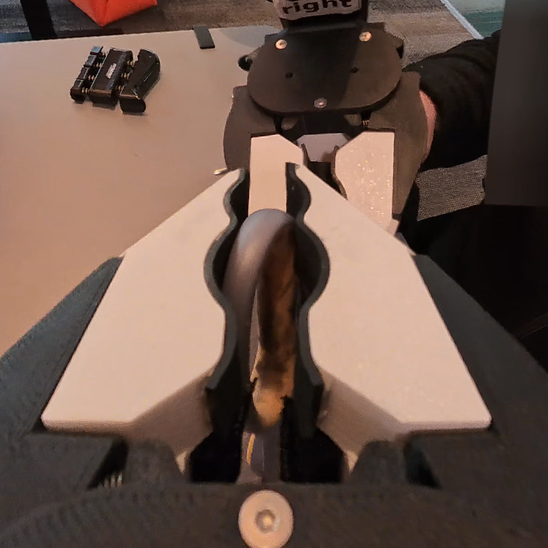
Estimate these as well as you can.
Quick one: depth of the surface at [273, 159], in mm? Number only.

192

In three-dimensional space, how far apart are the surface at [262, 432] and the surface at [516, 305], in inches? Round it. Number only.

10

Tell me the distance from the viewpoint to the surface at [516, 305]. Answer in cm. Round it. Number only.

32

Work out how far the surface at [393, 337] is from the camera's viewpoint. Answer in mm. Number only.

78

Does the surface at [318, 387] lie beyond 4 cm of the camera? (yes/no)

Yes

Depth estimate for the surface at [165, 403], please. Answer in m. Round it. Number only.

0.07

